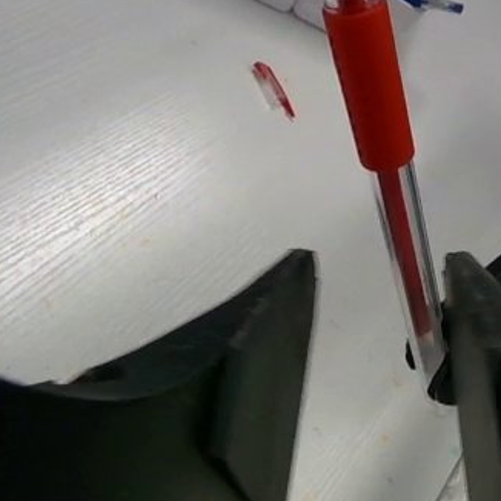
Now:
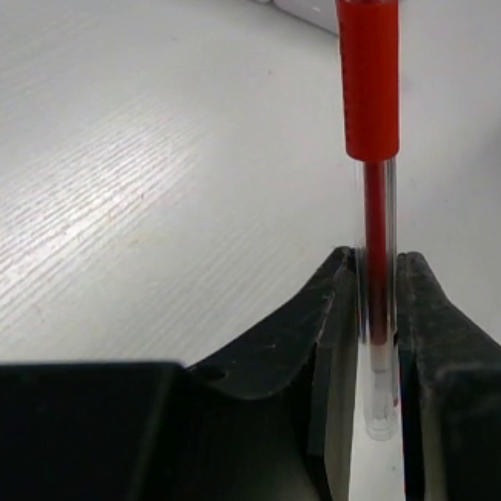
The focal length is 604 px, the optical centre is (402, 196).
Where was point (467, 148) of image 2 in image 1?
[479, 164]
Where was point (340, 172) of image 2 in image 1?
[355, 180]
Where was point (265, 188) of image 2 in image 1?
[276, 194]
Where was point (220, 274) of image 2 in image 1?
[228, 277]
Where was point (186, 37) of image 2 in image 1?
[206, 42]
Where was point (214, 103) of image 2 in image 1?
[230, 108]
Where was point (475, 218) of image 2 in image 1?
[483, 234]
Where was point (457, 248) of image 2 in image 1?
hidden
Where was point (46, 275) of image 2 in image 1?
[58, 270]
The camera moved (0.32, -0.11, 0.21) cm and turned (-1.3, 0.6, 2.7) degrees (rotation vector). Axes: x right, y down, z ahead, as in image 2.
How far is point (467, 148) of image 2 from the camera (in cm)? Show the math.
Match in image 1: (479, 164)
Lens distortion: small
Without the rotation = (479, 164) rotated by (1.3, -0.6, -2.7) degrees = (471, 147)
Shift in x = 471 - 467 = 4 px, too small to triangulate
Estimated depth: about 54.9 cm
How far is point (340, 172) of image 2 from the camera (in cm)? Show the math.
Match in image 1: (355, 180)
Lens distortion: small
Without the rotation = (355, 180) rotated by (1.3, -0.6, -2.7) degrees = (348, 169)
Shift in x = 348 - 340 = 8 px, too small to triangulate
Estimated depth: about 46.3 cm
